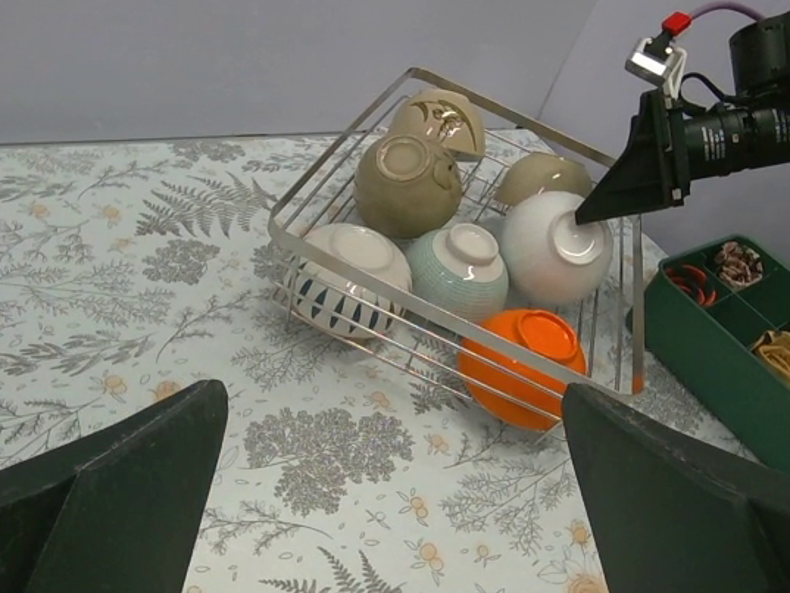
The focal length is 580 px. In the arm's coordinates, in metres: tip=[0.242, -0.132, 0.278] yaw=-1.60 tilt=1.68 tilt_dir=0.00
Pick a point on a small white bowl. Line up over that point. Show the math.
Small white bowl: pixel (555, 259)
Going straight down, the gripper lands: below the image
Gap right in the image ~ 0.206 m
Gap up in the image ~ 0.335 m
Image right, in the arm's axes = (cos(yaw), sin(yaw)) = (cos(-1.60), sin(-1.60)) = (-0.029, -1.000)
Image up, in the arm's axes = (-sin(yaw), cos(yaw)) = (1.000, -0.029)
Move = gap right * image right + gap up * image up = 0.206 * (-0.029, -1.000) + 0.335 * (1.000, -0.029) = (0.329, -0.216) m
New position = tip + move = (0.242, -0.132) + (0.329, -0.216) = (0.571, -0.348) m
Distance to move = sqrt(0.329**2 + (-0.216)**2) = 0.394 m
Already lined up (within 0.02 m)? 0.394 >= 0.02, so no
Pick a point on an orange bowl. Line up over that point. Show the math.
Orange bowl: pixel (536, 330)
Going straight down, the gripper lands: below the image
Gap right in the image ~ 0.178 m
Gap up in the image ~ 0.247 m
Image right, in the arm's axes = (cos(yaw), sin(yaw)) = (cos(-1.60), sin(-1.60)) = (-0.029, -1.000)
Image up, in the arm's axes = (-sin(yaw), cos(yaw)) = (1.000, -0.029)
Move = gap right * image right + gap up * image up = 0.178 * (-0.029, -1.000) + 0.247 * (1.000, -0.029) = (0.242, -0.185) m
New position = tip + move = (0.242, -0.132) + (0.242, -0.185) = (0.484, -0.317) m
Distance to move = sqrt(0.242**2 + (-0.185)**2) = 0.305 m
Already lined up (within 0.02 m)? 0.305 >= 0.02, so no
